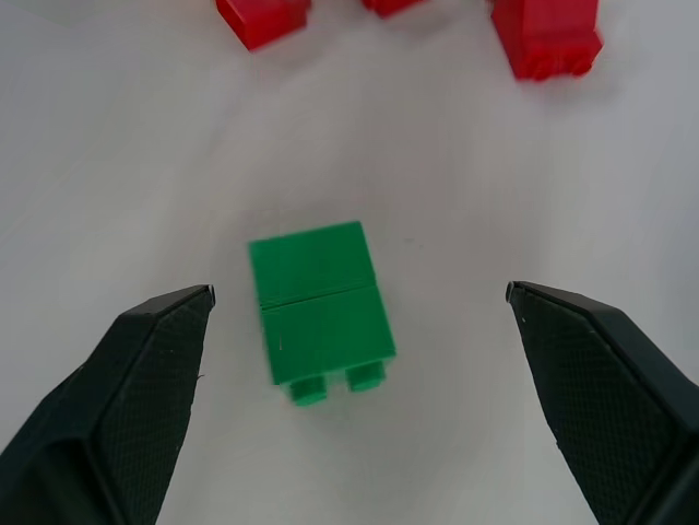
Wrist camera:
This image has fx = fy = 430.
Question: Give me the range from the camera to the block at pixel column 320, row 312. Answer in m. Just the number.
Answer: 0.11

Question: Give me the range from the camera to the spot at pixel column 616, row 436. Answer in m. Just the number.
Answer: 0.07

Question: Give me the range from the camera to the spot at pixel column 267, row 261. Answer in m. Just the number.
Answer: 0.12

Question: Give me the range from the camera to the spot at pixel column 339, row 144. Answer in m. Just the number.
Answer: 0.16

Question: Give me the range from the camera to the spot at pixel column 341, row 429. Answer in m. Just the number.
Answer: 0.12

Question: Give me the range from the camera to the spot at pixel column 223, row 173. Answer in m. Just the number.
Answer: 0.16

